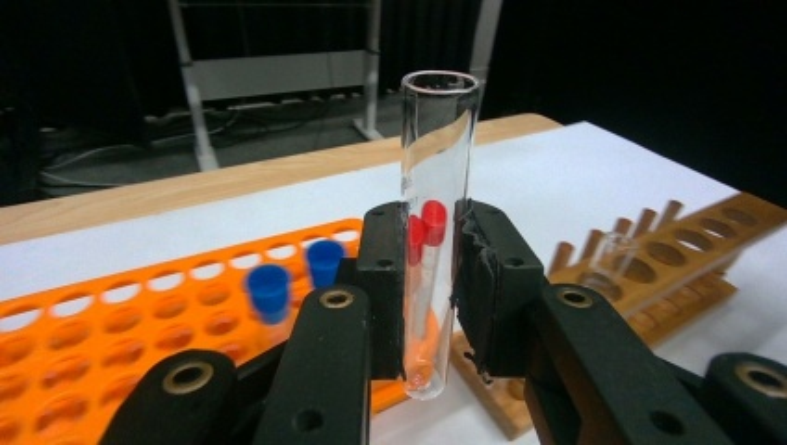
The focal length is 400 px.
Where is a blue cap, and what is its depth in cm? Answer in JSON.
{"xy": [266, 279], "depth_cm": 14.7}
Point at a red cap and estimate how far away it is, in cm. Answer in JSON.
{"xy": [433, 212], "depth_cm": 7.8}
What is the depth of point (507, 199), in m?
0.427
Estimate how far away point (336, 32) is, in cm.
200.9
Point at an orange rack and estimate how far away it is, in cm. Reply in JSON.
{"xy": [88, 330], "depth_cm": 20.1}
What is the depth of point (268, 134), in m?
1.866
